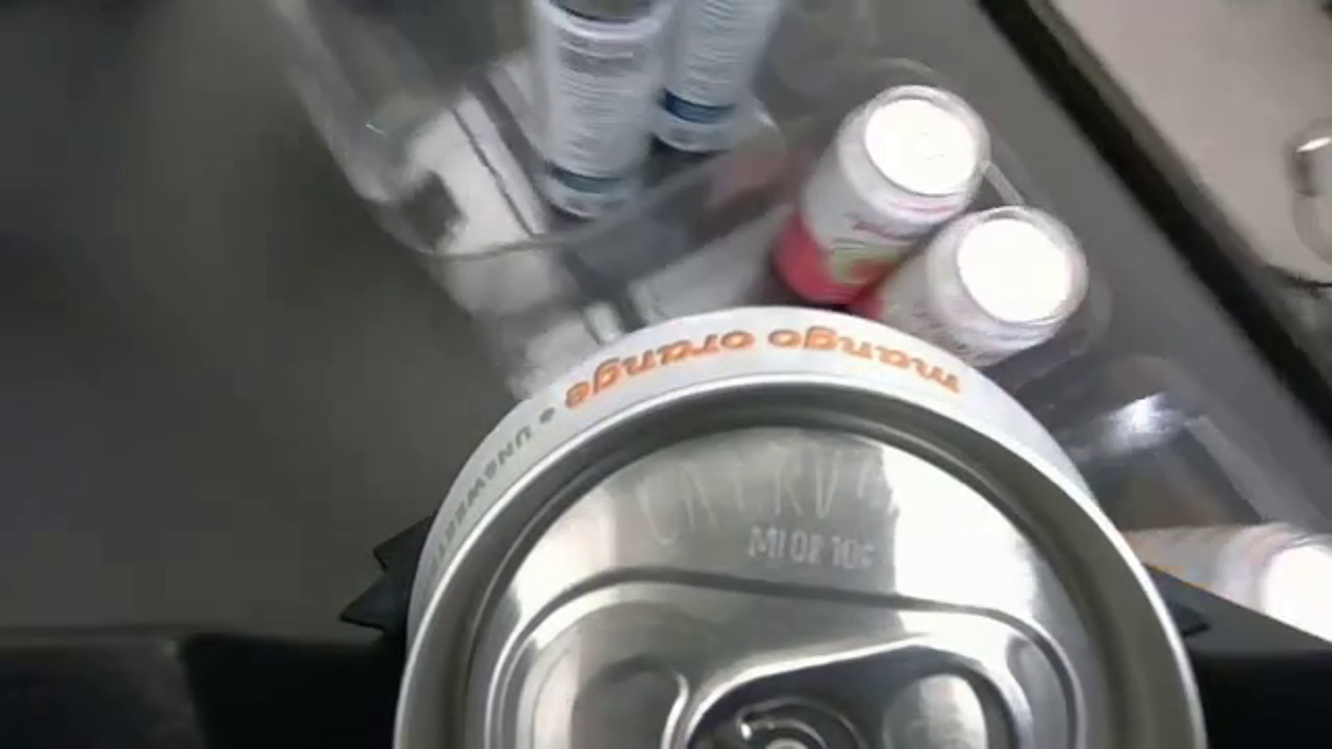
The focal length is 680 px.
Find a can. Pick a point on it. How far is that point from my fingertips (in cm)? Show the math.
Where the fingertips would meet: at (733, 492), depth: about 10.9 cm
Can: at (900, 173), depth: about 30.0 cm
Ahead = object depth - fingertip depth = 30.0 - 10.9 = 19.1 cm
Right of the fingertips: about 9.3 cm
Down from the fingertips: about -10.9 cm
Distance = sqrt(ahead^2 + right^2 + down^2) = sqrt(19.1^2 + 9.3^2 + (-10.9)^2) = 23.9 cm
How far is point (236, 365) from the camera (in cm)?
36.3
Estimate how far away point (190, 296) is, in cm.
36.9
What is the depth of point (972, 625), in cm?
5.5
